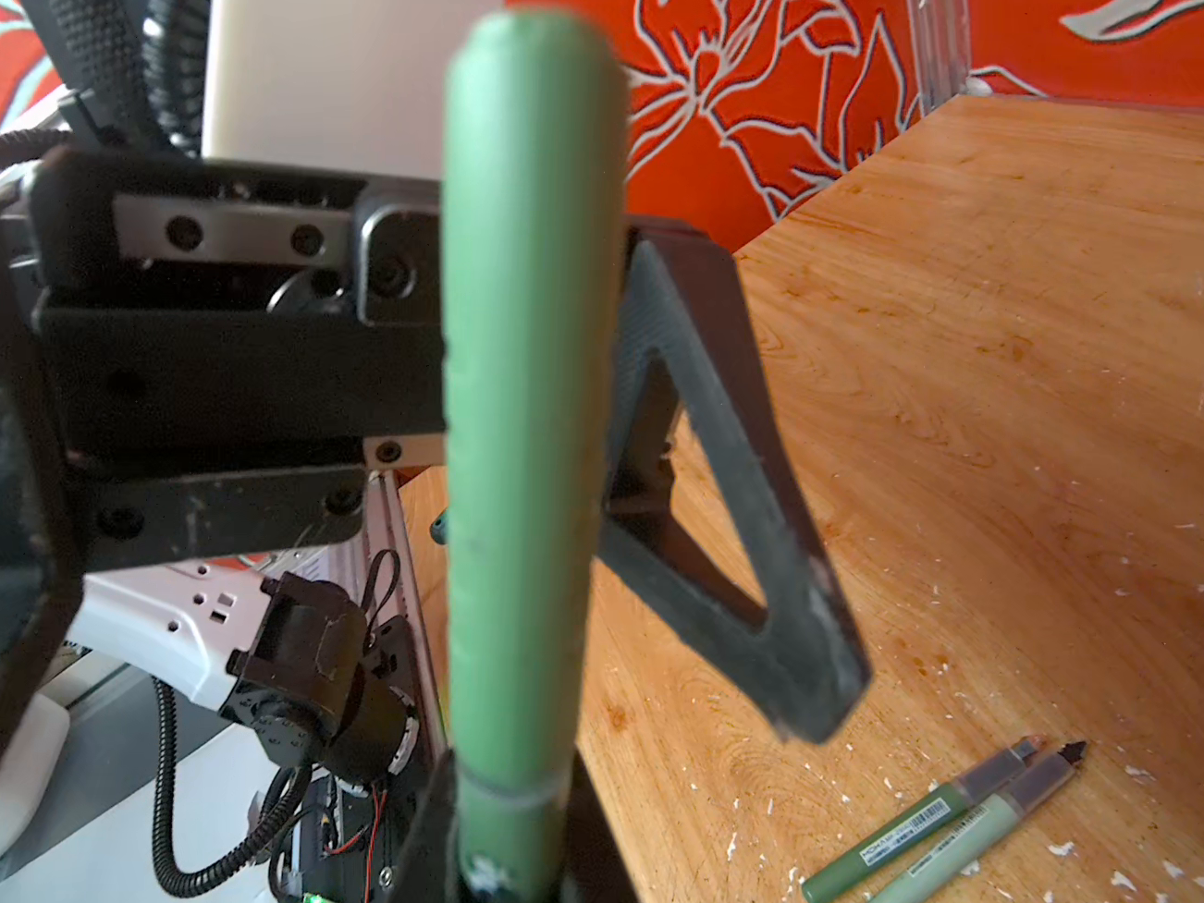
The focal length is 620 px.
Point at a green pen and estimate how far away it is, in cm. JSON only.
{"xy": [964, 792], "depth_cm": 27.6}
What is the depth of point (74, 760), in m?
0.654
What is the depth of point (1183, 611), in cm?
28.6
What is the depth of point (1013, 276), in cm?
46.2
